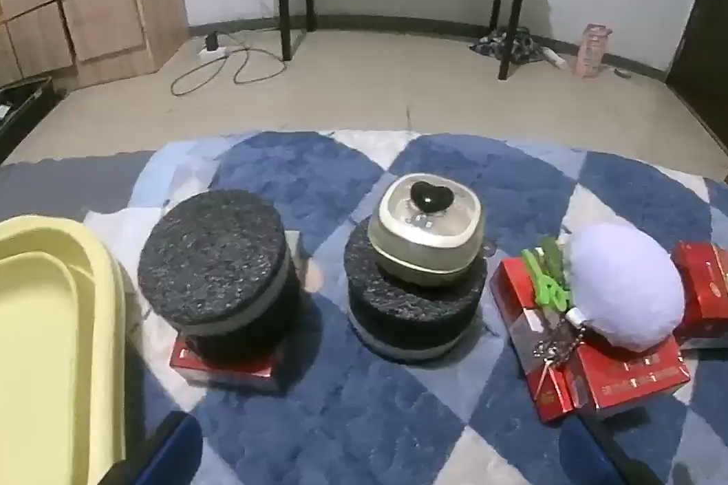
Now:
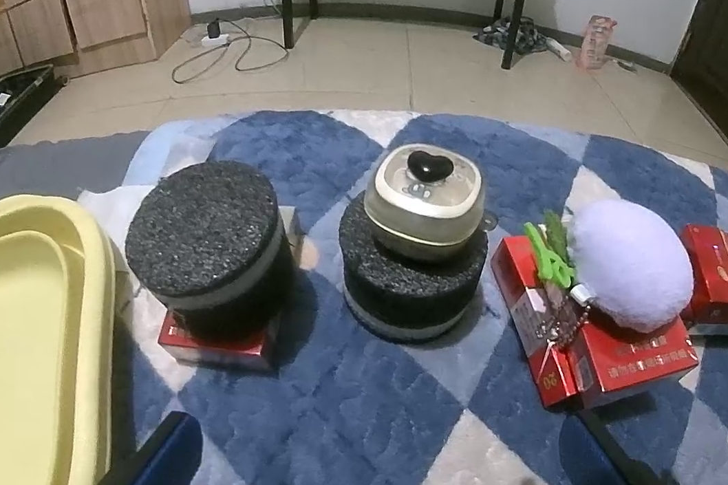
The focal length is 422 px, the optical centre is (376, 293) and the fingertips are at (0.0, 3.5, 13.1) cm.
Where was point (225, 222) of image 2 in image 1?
[235, 251]
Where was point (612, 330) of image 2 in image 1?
[606, 350]
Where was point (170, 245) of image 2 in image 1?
[182, 274]
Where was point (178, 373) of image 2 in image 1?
[189, 394]
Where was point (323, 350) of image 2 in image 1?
[329, 371]
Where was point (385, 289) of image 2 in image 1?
[389, 315]
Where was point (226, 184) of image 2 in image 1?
[235, 213]
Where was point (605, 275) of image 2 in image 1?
[599, 298]
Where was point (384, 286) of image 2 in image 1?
[388, 311]
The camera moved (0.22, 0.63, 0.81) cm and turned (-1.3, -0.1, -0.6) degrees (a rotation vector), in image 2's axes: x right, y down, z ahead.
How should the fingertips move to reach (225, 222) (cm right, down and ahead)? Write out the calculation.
Same point in image 1: (235, 251)
Lens distortion: too large to triangulate
Depth ~ 15.4 cm
Right of the camera ~ -5.8 cm
Down from the camera ~ -2.7 cm
From the fingertips = (right, down, depth) - fingertips = (-5.8, -2.7, 15.4) - (0.0, 3.5, 13.1) = (-5.8, -6.2, 2.3) cm
Is that point where the fingertips would close? no
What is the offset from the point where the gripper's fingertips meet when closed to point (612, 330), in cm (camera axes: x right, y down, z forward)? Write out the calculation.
Same point in image 1: (606, 350)
Lens distortion: too large to triangulate
Depth ~ 15.3 cm
Right of the camera ~ 9.7 cm
Down from the camera ~ 1.5 cm
From the fingertips = (right, down, depth) - fingertips = (9.7, 1.5, 15.3) - (0.0, 3.5, 13.1) = (9.7, -2.0, 2.2) cm
Is that point where the fingertips would close? no
